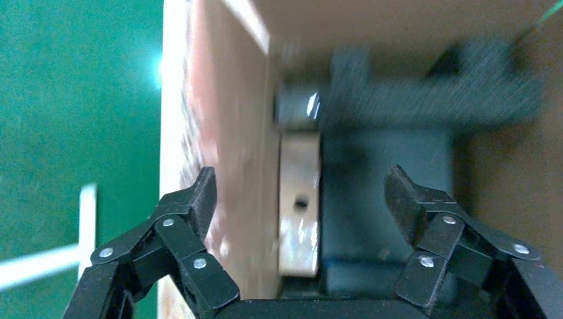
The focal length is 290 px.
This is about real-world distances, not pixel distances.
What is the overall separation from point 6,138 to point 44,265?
211 mm

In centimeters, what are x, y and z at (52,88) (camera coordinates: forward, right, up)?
(44.0, -35.4, 11.5)

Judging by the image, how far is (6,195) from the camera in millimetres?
461

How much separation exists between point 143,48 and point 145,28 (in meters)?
0.03

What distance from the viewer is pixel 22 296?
0.46 m

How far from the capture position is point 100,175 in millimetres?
428

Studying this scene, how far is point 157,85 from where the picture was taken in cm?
40.6

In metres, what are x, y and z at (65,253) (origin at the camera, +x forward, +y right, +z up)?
(0.444, -0.337, -0.141)

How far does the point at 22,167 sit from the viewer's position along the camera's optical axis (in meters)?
0.45

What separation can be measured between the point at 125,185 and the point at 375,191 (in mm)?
351

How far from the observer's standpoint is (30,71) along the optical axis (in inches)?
17.54

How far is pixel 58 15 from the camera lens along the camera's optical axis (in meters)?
0.43

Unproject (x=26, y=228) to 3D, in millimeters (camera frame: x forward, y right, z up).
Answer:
(457, -409, -105)

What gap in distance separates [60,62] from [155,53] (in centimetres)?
16.3

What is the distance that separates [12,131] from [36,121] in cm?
4.9

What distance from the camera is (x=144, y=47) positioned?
0.41 metres

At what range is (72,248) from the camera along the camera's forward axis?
1.448 ft

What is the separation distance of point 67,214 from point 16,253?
0.12 meters
